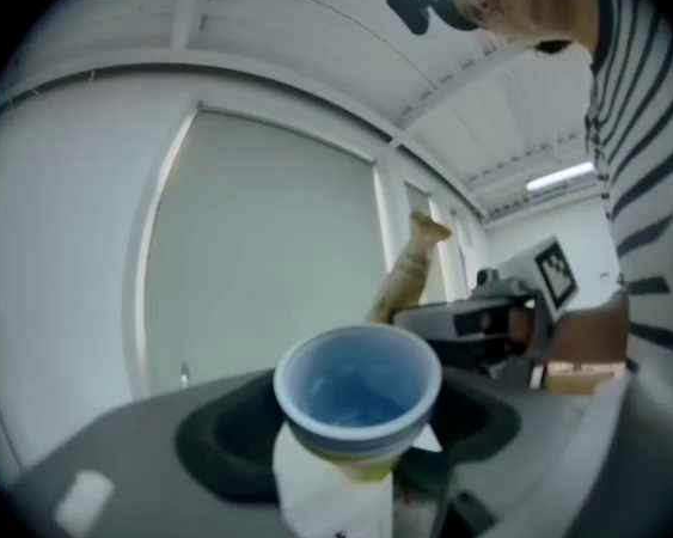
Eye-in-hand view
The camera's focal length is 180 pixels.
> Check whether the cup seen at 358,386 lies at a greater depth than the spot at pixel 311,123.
no
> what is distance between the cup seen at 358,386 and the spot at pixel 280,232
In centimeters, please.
about 102.0 cm
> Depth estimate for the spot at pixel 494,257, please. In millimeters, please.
about 2892 mm
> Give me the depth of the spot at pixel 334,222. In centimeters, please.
about 122.8 cm
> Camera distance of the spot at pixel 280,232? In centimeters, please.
about 101.0 cm
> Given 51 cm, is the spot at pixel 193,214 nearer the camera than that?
no
